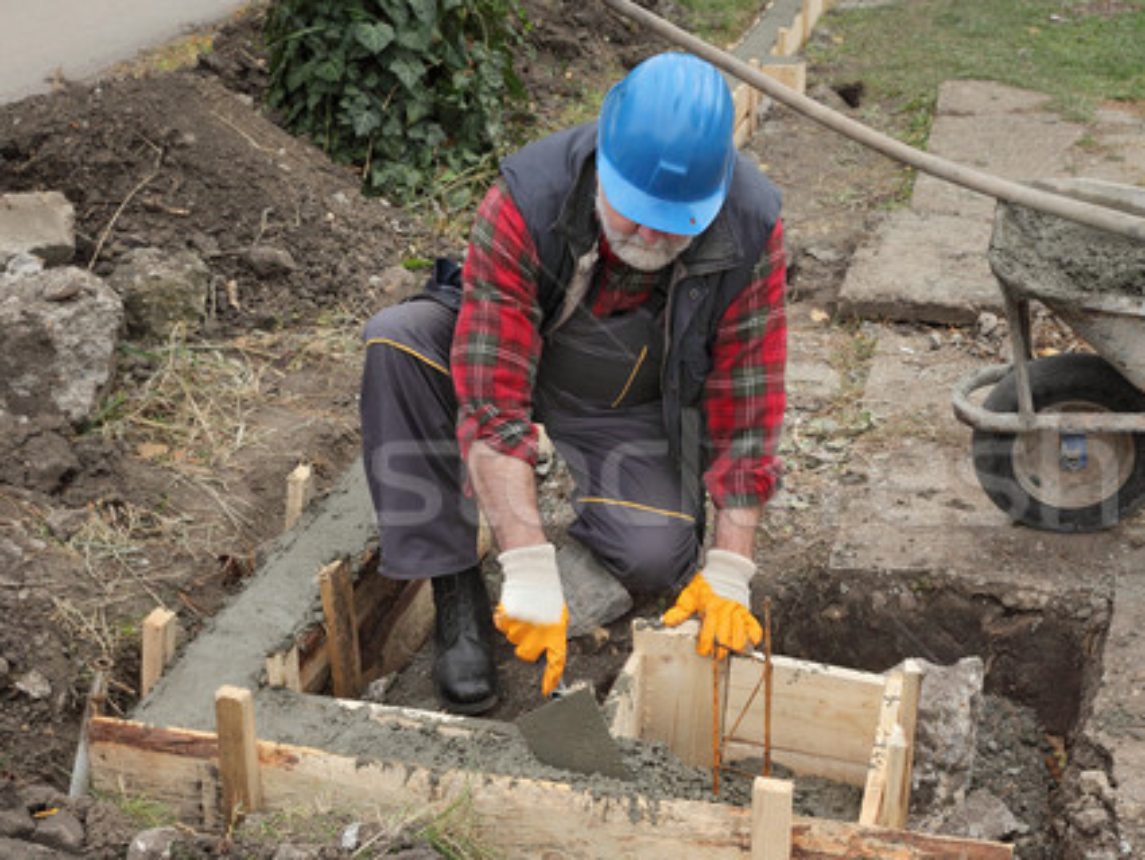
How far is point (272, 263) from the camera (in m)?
5.176
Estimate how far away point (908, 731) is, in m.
3.113
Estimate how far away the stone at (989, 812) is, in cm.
343.8
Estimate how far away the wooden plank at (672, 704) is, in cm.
328.7
